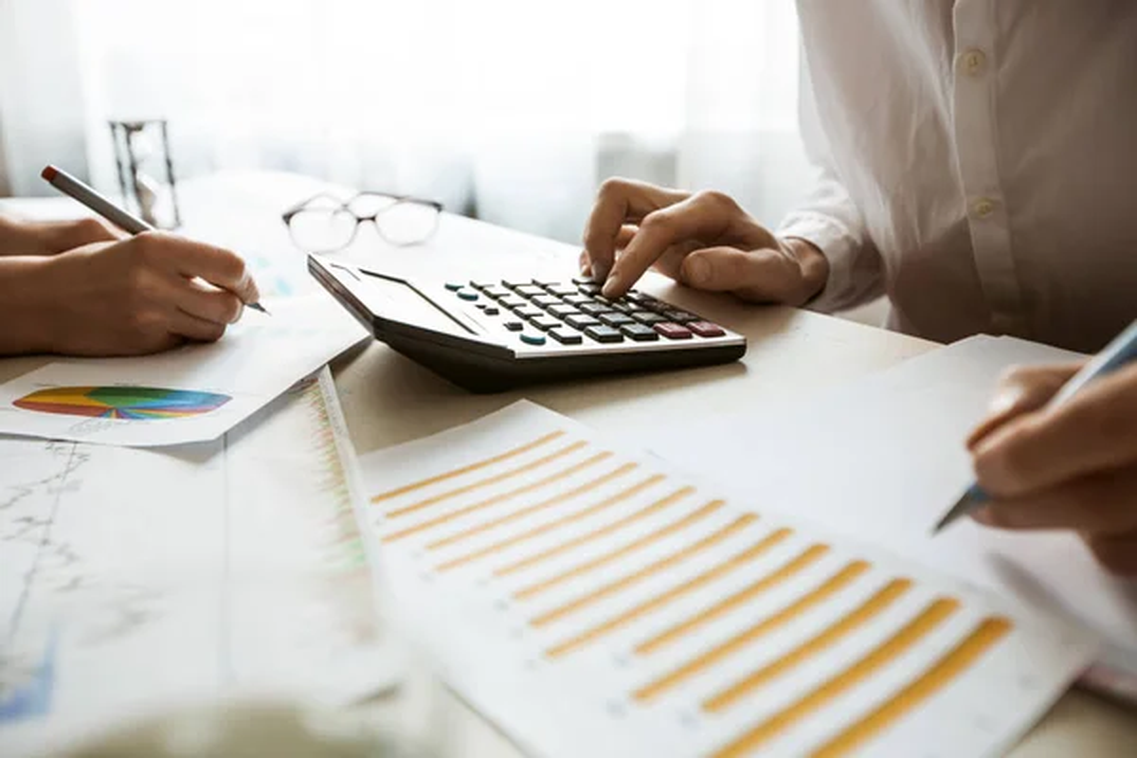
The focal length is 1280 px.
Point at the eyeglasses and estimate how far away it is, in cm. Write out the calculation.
Pixel: (357, 211)
Edge pixels: (287, 224), (440, 215)
Apparent size = √((440 − 287)² + (224 − 215)²) = 153 px
Physical size ≈ 11.0 cm
Distance = focal length × physical size / apparent size = 1280 × 11.0 / 153 = 92.0 cm
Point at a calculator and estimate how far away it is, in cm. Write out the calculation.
Pixel: (525, 328)
Edge pixels: (313, 275), (745, 351)
Apparent size = √((745 − 313)² + (351 − 275)²) = 439 px
Physical size ≈ 18.2 cm
Distance = focal length × physical size / apparent size = 1280 × 18.2 / 439 = 53.1 cm
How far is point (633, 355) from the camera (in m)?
0.522
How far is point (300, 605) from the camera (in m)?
0.377
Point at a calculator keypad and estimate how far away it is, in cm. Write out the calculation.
Pixel: (580, 313)
Edge pixels: (448, 294), (726, 332)
Apparent size = √((726 − 448)² + (332 − 294)²) = 281 px
Physical size ≈ 12.2 cm
Distance = focal length × physical size / apparent size = 1280 × 12.2 / 281 = 55.6 cm
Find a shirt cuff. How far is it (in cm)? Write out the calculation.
Pixel: (830, 251)
Edge pixels: (810, 213), (844, 304)
Apparent size = √((844 − 810)² + (304 − 213)²) = 97 px
Physical size ≈ 5.5 cm
Distance = focal length × physical size / apparent size = 1280 × 5.5 / 97 = 72.6 cm
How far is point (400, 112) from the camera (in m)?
1.256
